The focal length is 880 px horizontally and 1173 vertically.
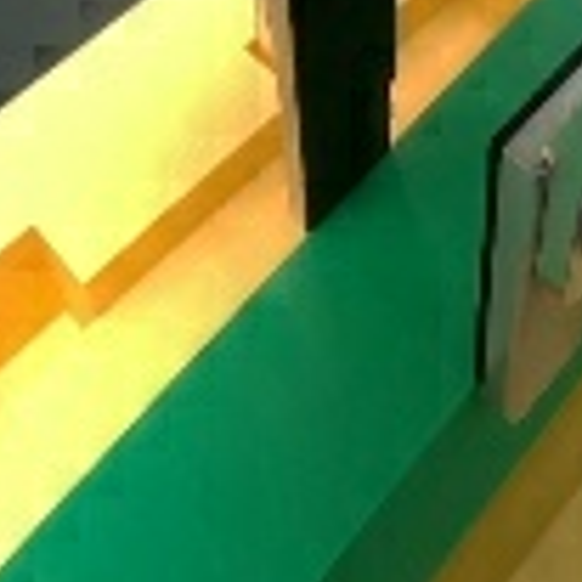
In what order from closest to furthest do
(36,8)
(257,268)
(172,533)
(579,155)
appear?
1. (579,155)
2. (172,533)
3. (257,268)
4. (36,8)

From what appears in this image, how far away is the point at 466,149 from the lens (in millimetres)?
159

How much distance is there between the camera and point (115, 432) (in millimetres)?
209

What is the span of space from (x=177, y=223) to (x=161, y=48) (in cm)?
4.8

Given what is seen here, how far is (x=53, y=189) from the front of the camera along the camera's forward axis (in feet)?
0.782

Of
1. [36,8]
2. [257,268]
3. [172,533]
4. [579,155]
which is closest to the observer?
[579,155]

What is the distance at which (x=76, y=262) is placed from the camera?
8.83 inches

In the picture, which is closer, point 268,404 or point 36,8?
point 268,404

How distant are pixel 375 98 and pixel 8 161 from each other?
5.07 inches

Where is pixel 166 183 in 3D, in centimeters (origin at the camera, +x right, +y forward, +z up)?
(-3.1, 23.4, 2.0)

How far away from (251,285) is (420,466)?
0.101m

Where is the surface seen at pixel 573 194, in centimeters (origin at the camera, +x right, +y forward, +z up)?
(3.5, 10.8, 0.9)

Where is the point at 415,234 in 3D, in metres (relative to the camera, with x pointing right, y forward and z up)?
(0.021, 0.151, 0.007)

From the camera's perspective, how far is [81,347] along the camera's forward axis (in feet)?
0.733

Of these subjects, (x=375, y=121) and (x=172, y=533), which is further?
(x=375, y=121)

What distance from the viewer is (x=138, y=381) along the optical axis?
21.5 centimetres

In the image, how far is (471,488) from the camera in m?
0.149

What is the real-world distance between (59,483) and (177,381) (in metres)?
0.075

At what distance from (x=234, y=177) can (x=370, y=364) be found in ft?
0.362

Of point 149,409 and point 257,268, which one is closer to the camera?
point 149,409

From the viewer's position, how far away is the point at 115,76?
25.9cm

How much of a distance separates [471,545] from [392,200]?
0.061 metres

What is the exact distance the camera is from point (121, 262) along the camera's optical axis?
0.741 ft
